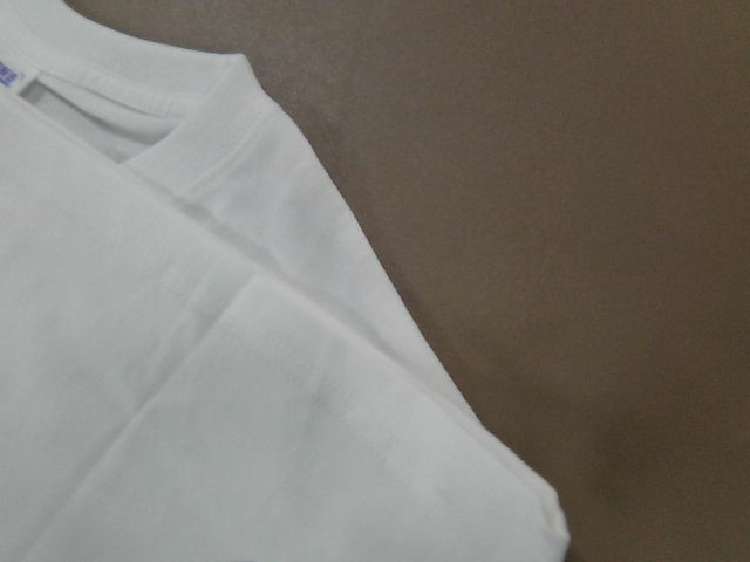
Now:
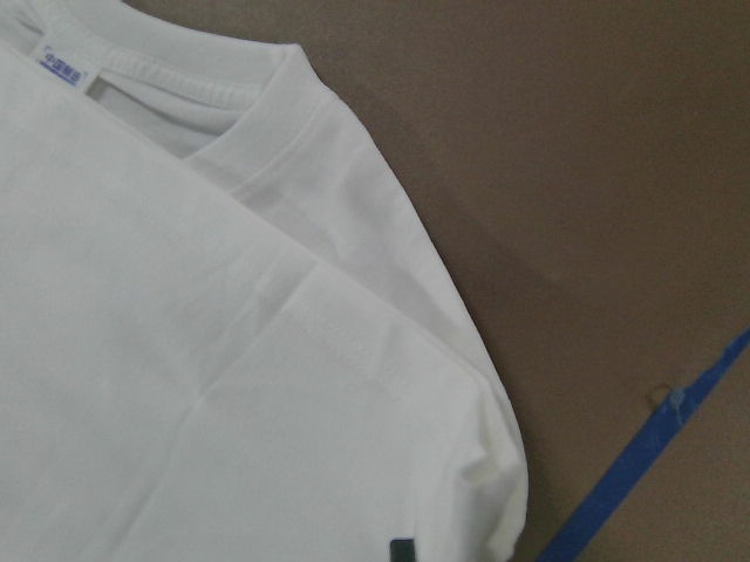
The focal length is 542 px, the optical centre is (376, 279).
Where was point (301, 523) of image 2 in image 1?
out of view
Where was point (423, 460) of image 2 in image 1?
out of view
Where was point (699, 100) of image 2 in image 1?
out of view
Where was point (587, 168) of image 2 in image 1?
out of view
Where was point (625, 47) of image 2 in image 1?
out of view
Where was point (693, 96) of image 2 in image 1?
out of view
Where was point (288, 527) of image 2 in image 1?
out of view
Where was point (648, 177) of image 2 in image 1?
out of view
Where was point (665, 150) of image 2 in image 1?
out of view
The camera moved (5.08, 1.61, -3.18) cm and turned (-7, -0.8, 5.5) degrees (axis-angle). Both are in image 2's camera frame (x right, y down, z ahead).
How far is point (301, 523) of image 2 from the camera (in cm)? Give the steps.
Match in image 1: out of view, so can't triangulate
Estimated depth ≈ 18.6 cm
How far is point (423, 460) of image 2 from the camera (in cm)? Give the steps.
Match in image 1: out of view, so can't triangulate
Estimated depth ≈ 17.4 cm
